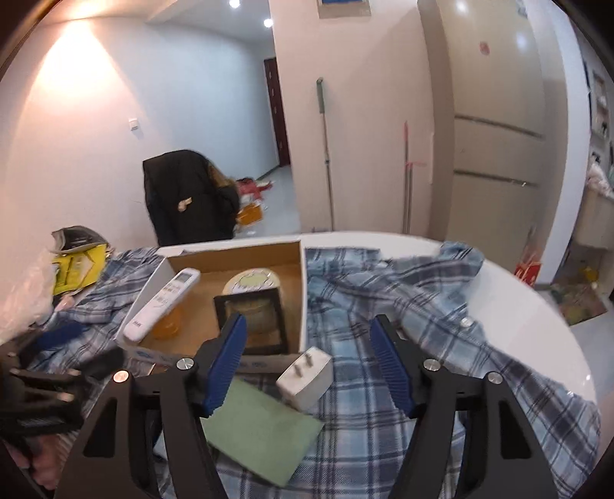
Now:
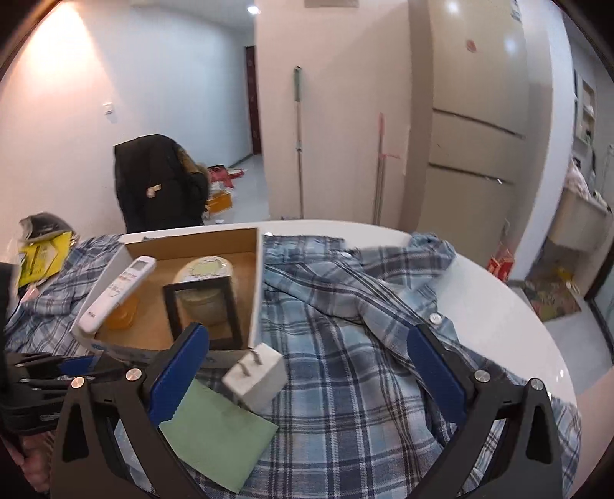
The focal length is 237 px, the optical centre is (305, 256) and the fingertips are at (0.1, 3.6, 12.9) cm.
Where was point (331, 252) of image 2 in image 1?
[368, 262]
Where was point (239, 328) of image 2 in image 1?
[286, 335]
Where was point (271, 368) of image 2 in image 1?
[321, 370]
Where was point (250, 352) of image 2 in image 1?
[302, 355]
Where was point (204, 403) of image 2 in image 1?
[253, 403]
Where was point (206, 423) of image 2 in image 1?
[255, 422]
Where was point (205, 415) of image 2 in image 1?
[255, 414]
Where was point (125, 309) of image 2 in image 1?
[171, 319]
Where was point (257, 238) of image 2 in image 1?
[300, 251]
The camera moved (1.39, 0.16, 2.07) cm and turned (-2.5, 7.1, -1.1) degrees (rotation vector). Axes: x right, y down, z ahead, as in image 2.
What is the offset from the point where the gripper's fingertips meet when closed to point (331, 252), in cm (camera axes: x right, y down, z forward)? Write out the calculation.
Same point in image 1: (368, 262)
Lens distortion: small
With the camera's turn undone = (368, 262) rotated by (2.5, -7.1, 1.1) degrees = (337, 253)
Shift in x = 337 - 331 = 6 px, too small to triangulate
Estimated depth: about 31.9 cm
Right of the camera = (x - centre x) * depth / focal length = (331 - 305) * 31.9 / 237 = 3.5 cm
Down from the camera = (y - centre y) * depth / focal length = (252 - 256) * 31.9 / 237 = -0.5 cm
From the fingertips = (right, down, depth) - fingertips = (3.5, -0.5, 31.9) - (0.1, 3.6, 12.9) = (3.4, -4.1, 19.0) cm
Would closing now pinch that exact spot? no
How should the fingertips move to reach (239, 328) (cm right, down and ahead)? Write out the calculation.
Same point in image 1: (286, 335)
Lens distortion: too large to triangulate
Estimated depth: about 21.4 cm
Right of the camera: about -6.4 cm
Down from the camera: about 6.9 cm
From the fingertips = (right, down, depth) - fingertips = (-6.4, 6.9, 21.4) - (0.1, 3.6, 12.9) = (-6.5, 3.3, 8.5) cm
Would closing now pinch that exact spot? no
